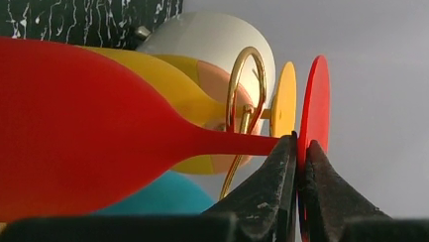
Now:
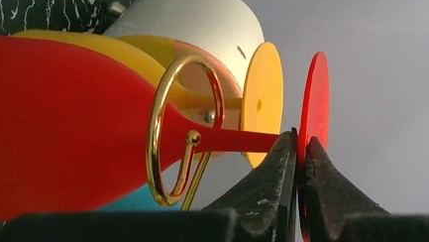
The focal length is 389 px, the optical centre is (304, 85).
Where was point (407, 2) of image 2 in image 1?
[407, 37]
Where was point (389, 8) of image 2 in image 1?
[390, 42]
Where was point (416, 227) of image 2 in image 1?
on the gripper
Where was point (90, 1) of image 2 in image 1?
[120, 24]
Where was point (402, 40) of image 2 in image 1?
[402, 71]
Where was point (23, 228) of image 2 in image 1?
on the gripper
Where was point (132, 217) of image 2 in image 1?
on the gripper
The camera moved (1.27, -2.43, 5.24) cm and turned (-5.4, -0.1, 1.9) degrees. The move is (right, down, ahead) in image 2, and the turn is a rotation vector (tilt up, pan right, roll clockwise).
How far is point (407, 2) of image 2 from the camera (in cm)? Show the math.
In image 1: (407, 37)
Lens distortion: small
Without the rotation = (407, 37) rotated by (5.4, 0.1, -1.9) degrees = (407, -4)
Shift in y = -4 - 2 = -6 px, too small to triangulate
Depth by eye ≈ 79.4 cm
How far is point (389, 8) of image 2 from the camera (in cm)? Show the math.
In image 1: (390, 42)
Lens distortion: small
Without the rotation = (390, 42) rotated by (5.4, 0.1, -1.9) degrees = (390, 1)
Shift in y = 1 - 8 = -7 px, too small to triangulate
Depth by eye ≈ 79.9 cm
